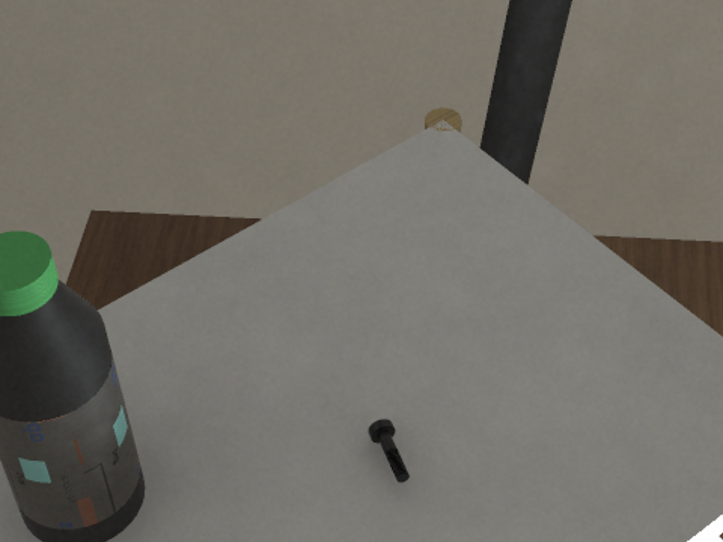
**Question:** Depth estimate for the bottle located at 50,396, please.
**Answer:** approximately 20.6 inches

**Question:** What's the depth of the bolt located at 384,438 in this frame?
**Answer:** approximately 24.3 inches

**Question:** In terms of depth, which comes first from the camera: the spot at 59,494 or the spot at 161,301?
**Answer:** the spot at 59,494

